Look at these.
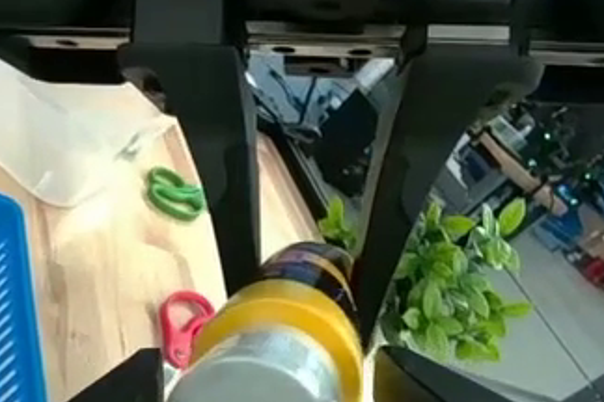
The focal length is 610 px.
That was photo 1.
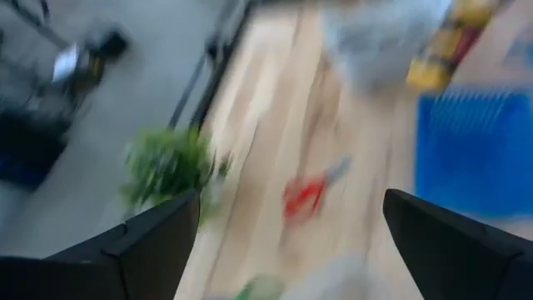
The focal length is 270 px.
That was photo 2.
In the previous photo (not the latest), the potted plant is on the right.
